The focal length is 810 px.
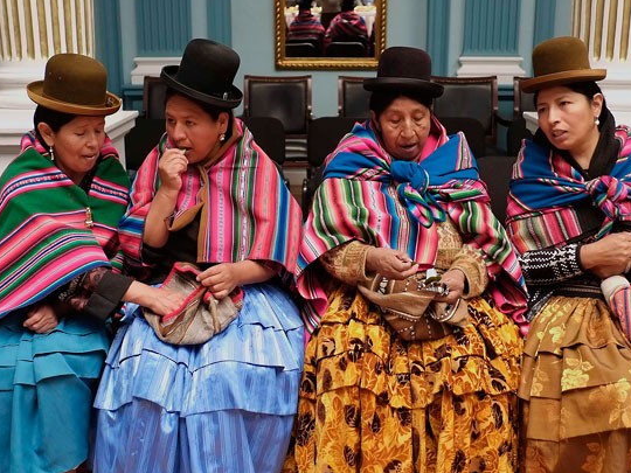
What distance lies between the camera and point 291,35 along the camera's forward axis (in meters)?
7.30

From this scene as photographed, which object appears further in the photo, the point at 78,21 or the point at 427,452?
the point at 78,21

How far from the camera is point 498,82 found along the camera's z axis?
7026 mm

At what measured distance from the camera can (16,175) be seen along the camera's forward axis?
2.43m

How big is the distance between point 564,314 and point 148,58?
5.51 metres

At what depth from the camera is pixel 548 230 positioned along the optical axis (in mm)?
2555

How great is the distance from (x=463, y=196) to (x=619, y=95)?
1.80 meters

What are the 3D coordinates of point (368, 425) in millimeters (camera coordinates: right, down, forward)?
(153, 543, 2294)

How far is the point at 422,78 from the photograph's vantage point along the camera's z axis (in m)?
2.52

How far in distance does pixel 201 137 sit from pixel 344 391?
87cm

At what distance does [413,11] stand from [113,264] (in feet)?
17.7

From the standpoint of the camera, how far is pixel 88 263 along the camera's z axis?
2388 millimetres

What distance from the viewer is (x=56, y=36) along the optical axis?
3.98 m

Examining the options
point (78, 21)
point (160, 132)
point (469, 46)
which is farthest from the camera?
point (469, 46)

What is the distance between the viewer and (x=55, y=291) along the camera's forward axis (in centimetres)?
243

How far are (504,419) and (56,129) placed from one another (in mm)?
1591

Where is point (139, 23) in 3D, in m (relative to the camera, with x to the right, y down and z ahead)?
(-1.53, -1.85, 7.13)

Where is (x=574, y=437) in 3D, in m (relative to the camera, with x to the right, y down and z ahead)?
(0.72, 0.56, 2.23)

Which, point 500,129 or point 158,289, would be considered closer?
point 158,289

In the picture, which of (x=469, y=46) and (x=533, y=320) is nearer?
(x=533, y=320)

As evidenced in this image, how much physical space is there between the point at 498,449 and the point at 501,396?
153 millimetres

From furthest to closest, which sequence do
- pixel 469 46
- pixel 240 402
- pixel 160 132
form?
pixel 469 46
pixel 160 132
pixel 240 402

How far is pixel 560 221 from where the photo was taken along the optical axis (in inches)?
99.9
